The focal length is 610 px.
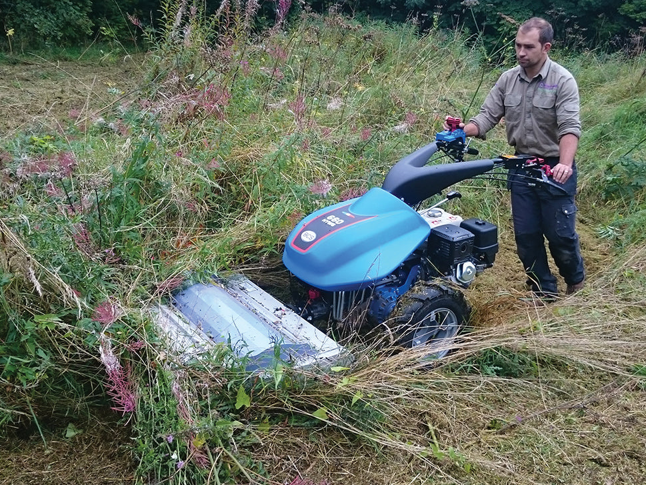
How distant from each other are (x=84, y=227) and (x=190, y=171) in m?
1.00

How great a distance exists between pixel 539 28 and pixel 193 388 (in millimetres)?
2782

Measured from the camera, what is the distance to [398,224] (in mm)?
3046

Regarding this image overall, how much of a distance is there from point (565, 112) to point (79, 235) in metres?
2.79

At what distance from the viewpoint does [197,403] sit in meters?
2.41

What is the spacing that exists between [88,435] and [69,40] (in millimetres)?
9337

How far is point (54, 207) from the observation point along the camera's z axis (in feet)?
10.8

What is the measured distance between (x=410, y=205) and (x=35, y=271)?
6.17 feet

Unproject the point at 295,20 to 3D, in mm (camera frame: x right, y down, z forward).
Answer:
(-434, -3515, 9618)

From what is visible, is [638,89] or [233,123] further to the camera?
[638,89]

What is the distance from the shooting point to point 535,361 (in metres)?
3.20

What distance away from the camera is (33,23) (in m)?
9.48

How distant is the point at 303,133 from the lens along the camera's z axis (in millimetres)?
4685

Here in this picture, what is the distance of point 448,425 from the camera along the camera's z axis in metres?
2.72

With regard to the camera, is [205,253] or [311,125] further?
[311,125]

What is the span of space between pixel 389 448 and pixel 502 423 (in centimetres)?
57

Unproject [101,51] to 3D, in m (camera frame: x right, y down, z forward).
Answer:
(-3.31, -2.85, 9.01)

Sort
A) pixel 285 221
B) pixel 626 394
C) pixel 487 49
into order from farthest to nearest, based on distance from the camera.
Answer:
pixel 487 49, pixel 285 221, pixel 626 394

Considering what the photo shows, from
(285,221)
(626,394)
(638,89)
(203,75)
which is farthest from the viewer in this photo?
(638,89)

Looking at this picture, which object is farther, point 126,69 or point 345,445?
point 126,69

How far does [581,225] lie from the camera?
532 cm

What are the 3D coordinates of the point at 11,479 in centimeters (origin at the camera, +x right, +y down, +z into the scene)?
(-120, 91, 232)

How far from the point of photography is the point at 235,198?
422 cm
